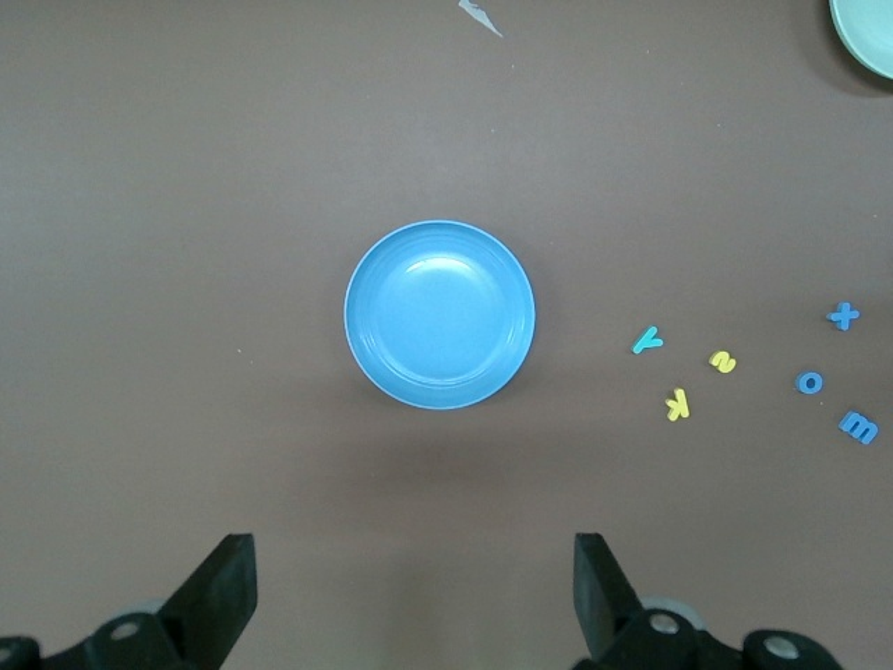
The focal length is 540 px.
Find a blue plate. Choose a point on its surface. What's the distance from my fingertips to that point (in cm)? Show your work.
Where the fingertips would meet: pixel (416, 545), depth ≈ 16.4 cm
Blue plate: pixel (440, 313), depth ≈ 57.9 cm
Forward = object depth − fingertip depth = 57.9 − 16.4 = 41.5 cm
Right of the fingertips ≈ -0.1 cm
Down from the fingertips ≈ -9.2 cm
Total distance = √(forward² + right² + down²) = √(41.5² + (-0.1)² + (-9.2)²) = 42.5 cm
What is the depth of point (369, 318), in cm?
57.3
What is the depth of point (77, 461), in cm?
61.9
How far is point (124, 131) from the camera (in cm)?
56.2
